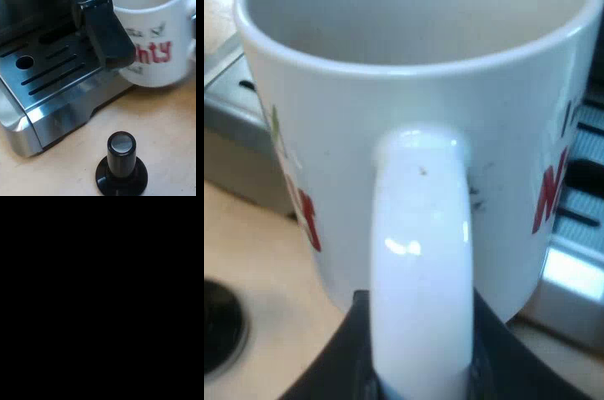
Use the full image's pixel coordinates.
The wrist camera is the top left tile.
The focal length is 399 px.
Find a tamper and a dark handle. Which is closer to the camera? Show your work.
Tamper: at (121, 161), depth: about 33.6 cm
Dark handle: at (93, 13), depth: about 25.6 cm
Compare the depths: 25.6 < 33.6
Answer: dark handle
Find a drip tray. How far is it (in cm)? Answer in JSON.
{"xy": [34, 76], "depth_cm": 40.0}
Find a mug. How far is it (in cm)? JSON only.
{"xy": [152, 20], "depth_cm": 32.3}
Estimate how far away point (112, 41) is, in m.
0.242
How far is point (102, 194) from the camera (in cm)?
37.1
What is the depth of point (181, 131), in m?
0.421
